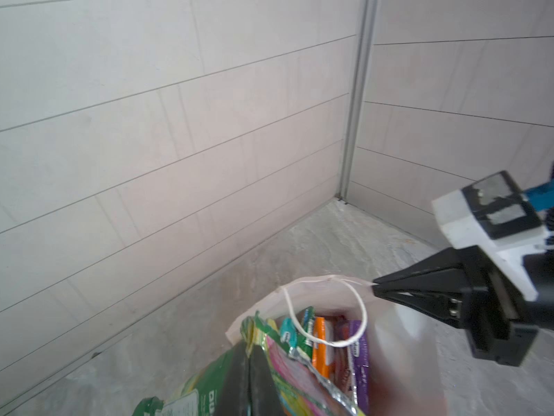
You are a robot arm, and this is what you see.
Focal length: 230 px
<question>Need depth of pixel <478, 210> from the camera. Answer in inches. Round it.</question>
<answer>8in</answer>
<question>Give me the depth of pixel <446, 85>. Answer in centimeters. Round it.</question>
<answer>62cm</answer>
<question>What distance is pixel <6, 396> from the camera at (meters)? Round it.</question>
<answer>0.41m</answer>
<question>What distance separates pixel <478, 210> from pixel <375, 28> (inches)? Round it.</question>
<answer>26in</answer>
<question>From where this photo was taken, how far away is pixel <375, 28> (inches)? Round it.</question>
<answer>27in</answer>
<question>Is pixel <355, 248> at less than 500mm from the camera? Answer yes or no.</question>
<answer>no</answer>
